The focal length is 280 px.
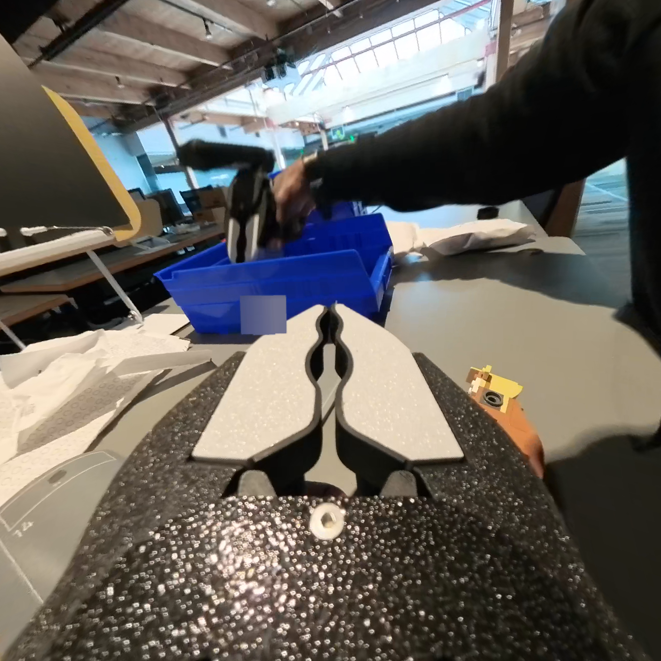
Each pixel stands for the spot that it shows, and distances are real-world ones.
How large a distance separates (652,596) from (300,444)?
16.9cm

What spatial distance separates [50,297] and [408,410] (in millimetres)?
1857

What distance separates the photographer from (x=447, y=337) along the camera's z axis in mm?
297

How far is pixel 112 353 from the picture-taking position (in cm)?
33.2

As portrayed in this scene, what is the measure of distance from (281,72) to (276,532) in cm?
682.7

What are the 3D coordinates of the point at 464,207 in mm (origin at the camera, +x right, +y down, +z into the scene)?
(451, -413, 936)

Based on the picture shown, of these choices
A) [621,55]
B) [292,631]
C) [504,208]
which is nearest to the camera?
[292,631]

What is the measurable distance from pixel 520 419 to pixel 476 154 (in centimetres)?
28.8

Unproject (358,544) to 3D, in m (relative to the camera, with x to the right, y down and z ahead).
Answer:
(0.005, 0.035, 0.046)

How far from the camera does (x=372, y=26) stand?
4.386 metres

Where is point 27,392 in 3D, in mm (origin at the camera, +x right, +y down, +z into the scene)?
(-286, 59, 266)

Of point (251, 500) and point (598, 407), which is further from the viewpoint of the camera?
point (598, 407)

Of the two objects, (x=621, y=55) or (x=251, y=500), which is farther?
(x=621, y=55)

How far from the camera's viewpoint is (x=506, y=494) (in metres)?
0.057

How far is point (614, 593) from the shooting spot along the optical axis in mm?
118

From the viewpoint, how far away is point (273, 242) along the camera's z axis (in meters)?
0.398

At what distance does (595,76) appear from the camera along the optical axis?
23.1cm

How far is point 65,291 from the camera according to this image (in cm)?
134.5

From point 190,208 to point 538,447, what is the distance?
3.198 m

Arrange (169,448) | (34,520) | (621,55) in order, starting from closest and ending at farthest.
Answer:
(169,448), (34,520), (621,55)

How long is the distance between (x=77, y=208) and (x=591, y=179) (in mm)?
5985

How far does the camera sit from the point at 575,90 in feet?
0.796

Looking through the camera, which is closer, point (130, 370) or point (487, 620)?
point (487, 620)
